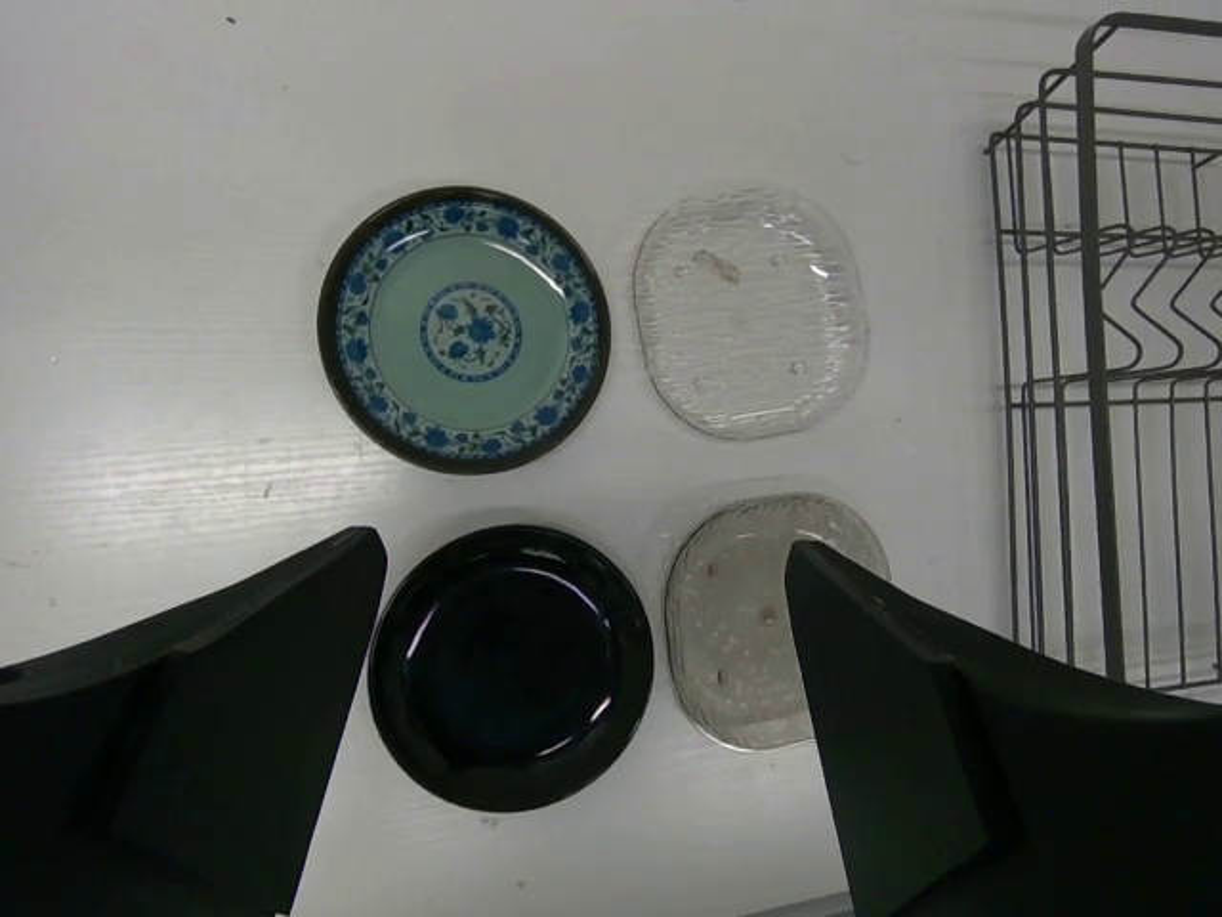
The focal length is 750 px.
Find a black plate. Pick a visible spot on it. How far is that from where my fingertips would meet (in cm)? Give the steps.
Where the fingertips would meet: at (580, 549), depth ~ 14.9 cm
Black plate: at (510, 669), depth ~ 39.9 cm
Forward = object depth - fingertip depth = 39.9 - 14.9 = 25.0 cm
Right of the fingertips ~ -4.7 cm
Down from the fingertips ~ 9.2 cm
Total distance = sqrt(forward**2 + right**2 + down**2) = sqrt(25.0**2 + (-4.7)**2 + 9.2**2) = 27.1 cm
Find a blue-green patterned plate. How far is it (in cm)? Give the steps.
Position in the image: (464, 329)
Edges: (319, 330), (608, 330)
Apparent span = 608 - 319 = 289 px
Actual span ~ 14.9 cm
Distance = focal length * actual span / apparent span = 750 * 14.9 / 289 = 38.7 cm
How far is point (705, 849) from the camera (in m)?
0.435
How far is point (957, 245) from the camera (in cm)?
48.1
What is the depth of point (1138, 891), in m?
0.055
